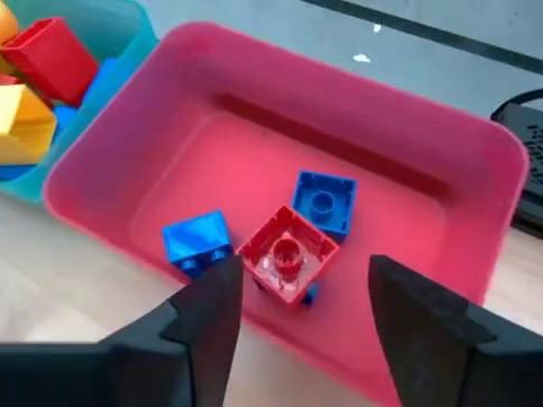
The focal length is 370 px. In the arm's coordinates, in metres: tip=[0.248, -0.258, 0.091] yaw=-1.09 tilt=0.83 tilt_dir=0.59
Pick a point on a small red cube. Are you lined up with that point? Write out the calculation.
Small red cube: pixel (287, 253)
Spot straight below the gripper: (311, 319)
Offset right in the image: about -0.008 m
Offset up in the image: about 0.019 m
Image right, in the arm's axes = (cos(yaw), sin(yaw)) = (cos(-1.09), sin(-1.09)) = (0.462, -0.887)
Image up, in the arm's axes = (-sin(yaw), cos(yaw)) = (0.887, 0.462)
Move = offset right * image right + offset up * image up = -0.008 * (0.462, -0.887) + 0.019 * (0.887, 0.462) = (0.013, 0.016) m
Target = tip + move = (0.248, -0.258) + (0.013, 0.016) = (0.261, -0.242) m
Distance to move = sqrt(0.013^2 + 0.016^2) = 0.021 m
Lined up (within 0.02 m)? 0.021 >= 0.02, so no
